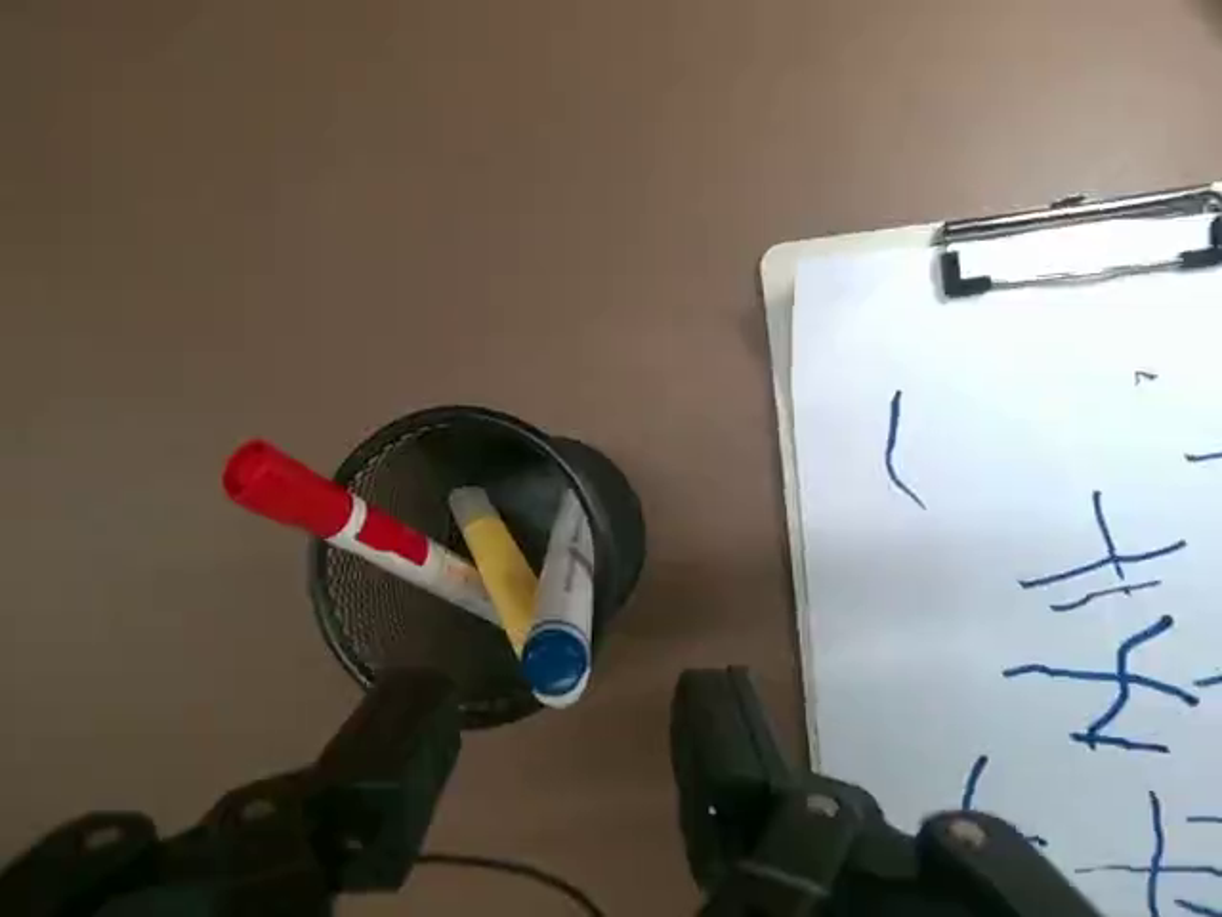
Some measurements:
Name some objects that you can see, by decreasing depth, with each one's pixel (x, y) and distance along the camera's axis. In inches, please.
white clipboard: [779, 264], 11.2 in
white paper sheet: [1012, 541], 10.5 in
yellow highlighter: [510, 583], 8.8 in
red marker: [258, 476], 7.1 in
blue marker: [556, 656], 6.8 in

